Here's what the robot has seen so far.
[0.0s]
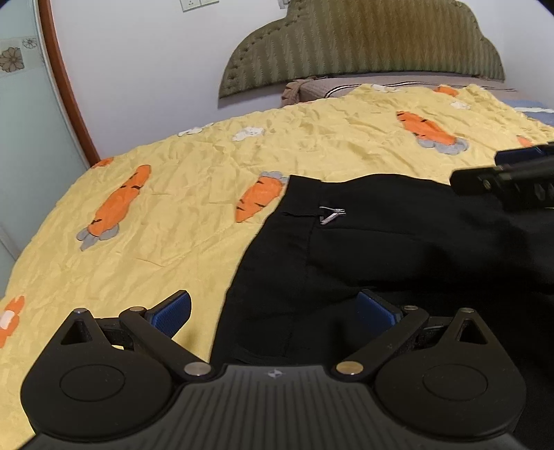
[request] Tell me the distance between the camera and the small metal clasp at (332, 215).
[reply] I'd estimate 254 millimetres.
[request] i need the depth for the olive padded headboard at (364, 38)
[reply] The olive padded headboard at (364, 38) sits about 990 millimetres away.
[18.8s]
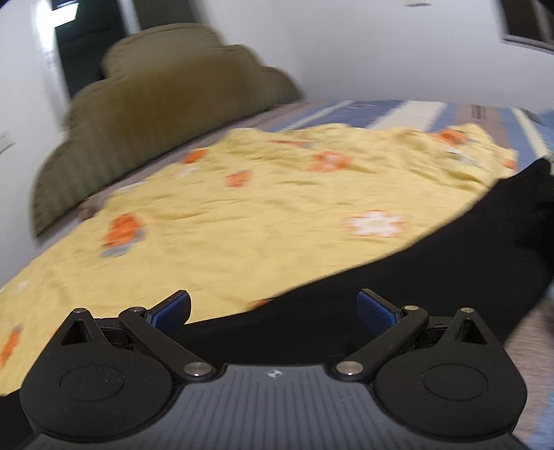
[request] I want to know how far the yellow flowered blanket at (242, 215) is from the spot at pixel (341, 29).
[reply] I'd say 2001 millimetres.
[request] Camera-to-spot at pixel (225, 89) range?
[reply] Roughly 1516 millimetres.
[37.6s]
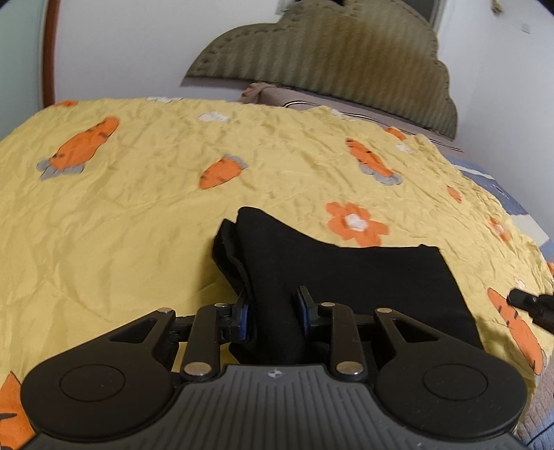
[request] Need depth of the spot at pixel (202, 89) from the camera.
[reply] The camera is 1123 millimetres from the spot at pixel (202, 89).
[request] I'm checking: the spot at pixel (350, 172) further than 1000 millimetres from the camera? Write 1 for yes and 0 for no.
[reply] 0
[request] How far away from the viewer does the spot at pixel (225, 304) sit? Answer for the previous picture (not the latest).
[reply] I'd say 243 millimetres.
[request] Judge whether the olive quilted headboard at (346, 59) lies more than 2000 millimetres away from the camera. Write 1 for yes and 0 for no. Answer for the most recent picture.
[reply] 0
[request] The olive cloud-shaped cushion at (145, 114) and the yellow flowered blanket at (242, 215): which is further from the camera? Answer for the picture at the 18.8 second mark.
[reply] The more distant is the olive cloud-shaped cushion.
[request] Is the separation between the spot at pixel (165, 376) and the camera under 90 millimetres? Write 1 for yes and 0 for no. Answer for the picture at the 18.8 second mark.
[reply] 1
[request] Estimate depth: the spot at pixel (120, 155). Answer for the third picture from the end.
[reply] Looks like 601 millimetres.
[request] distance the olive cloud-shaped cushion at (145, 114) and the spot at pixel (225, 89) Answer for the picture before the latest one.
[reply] Best guess: 588 millimetres.
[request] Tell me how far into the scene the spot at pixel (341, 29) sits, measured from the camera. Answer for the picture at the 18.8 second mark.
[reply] Roughly 1524 millimetres.
